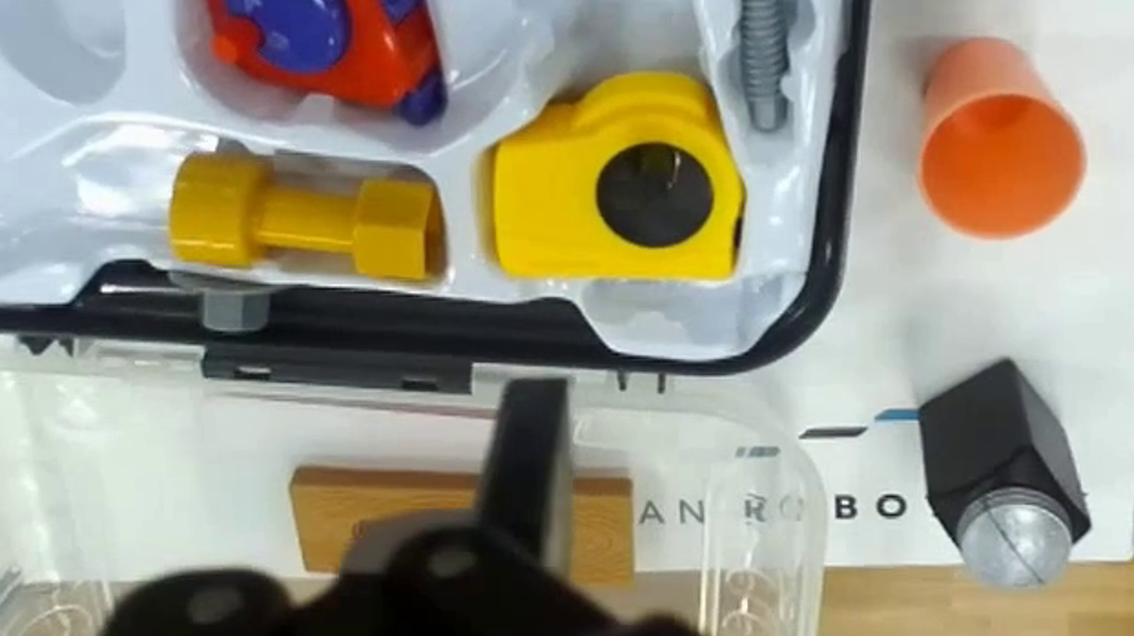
Q1. Does a leftward nudge carry the black bottle located at (x=998, y=432) toward the centre or away from the centre of the image?
A1. toward the centre

Q2. Would shifting the grey screw located at (x=762, y=24) to the right, in the camera's view, reduce its clearance from the orange cup?
A2. yes

Q3. To get the black bottle located at (x=998, y=432) more centred, should the arm rotate the camera a bit right?
A3. yes

Q4. If a wiper moved rightward across the whole photo, which would it pass later, the grey screw located at (x=762, y=24) or the orange cup?
A4. the orange cup

